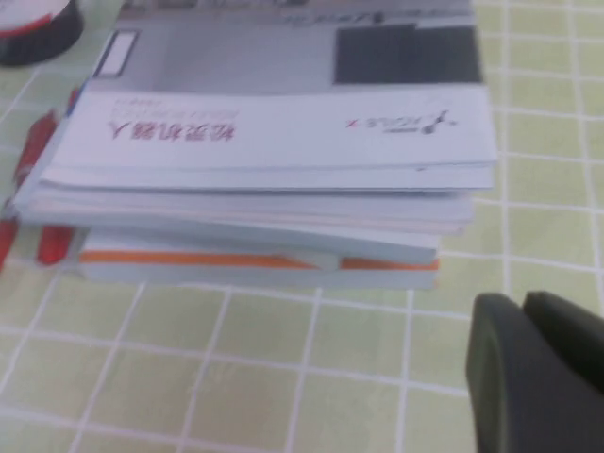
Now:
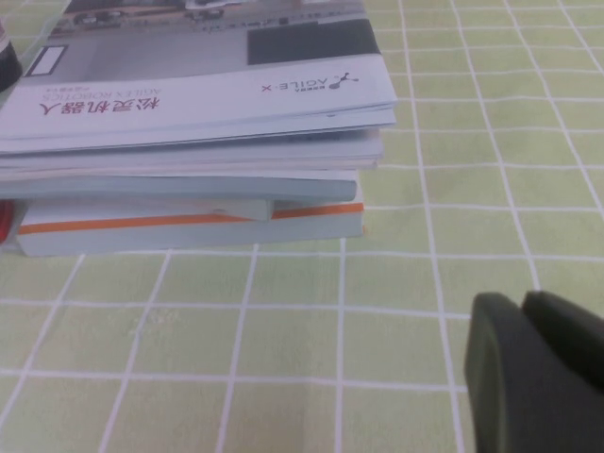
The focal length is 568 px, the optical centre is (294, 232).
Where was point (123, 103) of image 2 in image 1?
[196, 129]
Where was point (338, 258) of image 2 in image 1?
[404, 315]
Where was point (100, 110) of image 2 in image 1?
[172, 137]
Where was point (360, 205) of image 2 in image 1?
[435, 262]
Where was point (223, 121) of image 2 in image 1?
[299, 166]
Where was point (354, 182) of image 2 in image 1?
[434, 250]
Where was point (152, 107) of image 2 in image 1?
[226, 137]
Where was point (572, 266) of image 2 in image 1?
out of view
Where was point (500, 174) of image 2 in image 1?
[591, 223]
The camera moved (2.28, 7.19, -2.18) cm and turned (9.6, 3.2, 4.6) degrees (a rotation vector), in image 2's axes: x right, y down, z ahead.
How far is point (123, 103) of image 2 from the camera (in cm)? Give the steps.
Same point in image 1: (196, 129)
Lens distortion: small
With the camera's turn undone = (196, 129) rotated by (-9.6, -3.2, -4.6) degrees = (161, 234)
Disparity in y = 234 - 103 = 131 px
Pixels from centre = 234 - 232 = 2 px
Depth = (focal length · move down - pixels from centre · move ahead) / disparity = (568 · 7.19 - 2 · (-2.18)) / 131 = (4083.92 - (-4.36)) / 131 = 4088.28 / 131 = 31.2 cm
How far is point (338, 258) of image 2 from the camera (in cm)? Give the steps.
Same point in image 1: (404, 315)
Lens distortion: small
With the camera's turn undone = (404, 315) rotated by (-9.6, -3.2, -4.6) degrees = (385, 406)
Disparity in y = 406 - 258 = 148 px
Pixels from centre = 406 - 232 = 174 px
Depth = (focal length · move down - pixels from centre · move ahead) / disparity = (568 · 7.19 - 174 · (-2.18)) / 148 = (4083.92 - (-379.32)) / 148 = 4463.24 / 148 = 30.2 cm
